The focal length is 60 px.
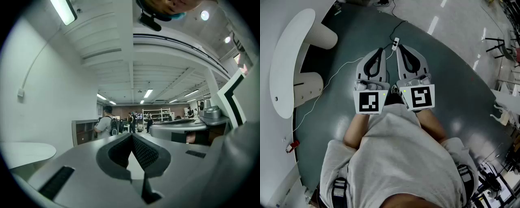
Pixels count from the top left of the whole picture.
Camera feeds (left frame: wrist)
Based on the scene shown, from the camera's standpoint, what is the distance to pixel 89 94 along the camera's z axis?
1589mm

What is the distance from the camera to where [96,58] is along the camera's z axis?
46.08 inches

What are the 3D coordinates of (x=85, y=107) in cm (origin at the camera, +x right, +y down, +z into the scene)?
(-121.8, 11.3, 142.6)

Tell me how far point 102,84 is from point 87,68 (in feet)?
3.451

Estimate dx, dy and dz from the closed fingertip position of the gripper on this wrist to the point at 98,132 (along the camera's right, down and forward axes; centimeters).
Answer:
(-62.4, 49.2, 89.9)

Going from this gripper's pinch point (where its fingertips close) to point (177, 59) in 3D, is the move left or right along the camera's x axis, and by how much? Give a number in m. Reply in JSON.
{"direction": "right", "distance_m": 1.243}

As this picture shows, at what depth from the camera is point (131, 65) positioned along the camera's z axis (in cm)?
141.3

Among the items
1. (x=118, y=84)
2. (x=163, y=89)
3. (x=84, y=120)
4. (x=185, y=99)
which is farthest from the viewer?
(x=185, y=99)

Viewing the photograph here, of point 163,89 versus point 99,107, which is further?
point 99,107

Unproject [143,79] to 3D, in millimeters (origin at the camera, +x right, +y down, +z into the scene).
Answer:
(490, -958, 2347)

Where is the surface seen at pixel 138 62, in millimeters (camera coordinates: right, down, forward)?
(225, -1189, 1584)

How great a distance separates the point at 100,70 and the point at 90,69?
30.6cm

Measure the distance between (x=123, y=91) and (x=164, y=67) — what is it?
2112 mm

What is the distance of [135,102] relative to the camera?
400.8cm

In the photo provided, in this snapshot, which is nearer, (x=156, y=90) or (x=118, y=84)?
(x=118, y=84)

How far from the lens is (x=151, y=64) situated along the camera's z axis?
63.92 inches

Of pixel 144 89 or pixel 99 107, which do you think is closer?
pixel 144 89

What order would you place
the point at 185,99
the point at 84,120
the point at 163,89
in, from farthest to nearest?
1. the point at 185,99
2. the point at 163,89
3. the point at 84,120

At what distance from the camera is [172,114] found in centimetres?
361.1

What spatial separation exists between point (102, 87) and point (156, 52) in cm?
247.9

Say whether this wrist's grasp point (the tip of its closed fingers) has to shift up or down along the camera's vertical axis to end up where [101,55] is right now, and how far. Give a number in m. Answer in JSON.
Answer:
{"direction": "up", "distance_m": 1.176}

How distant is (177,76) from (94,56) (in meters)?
2.887

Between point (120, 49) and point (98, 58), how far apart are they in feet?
1.862

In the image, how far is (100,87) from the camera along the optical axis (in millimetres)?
2595

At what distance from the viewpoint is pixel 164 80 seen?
91.33 inches

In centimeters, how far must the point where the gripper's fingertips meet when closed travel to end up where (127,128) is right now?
341.8

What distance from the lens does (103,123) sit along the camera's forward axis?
3.472ft
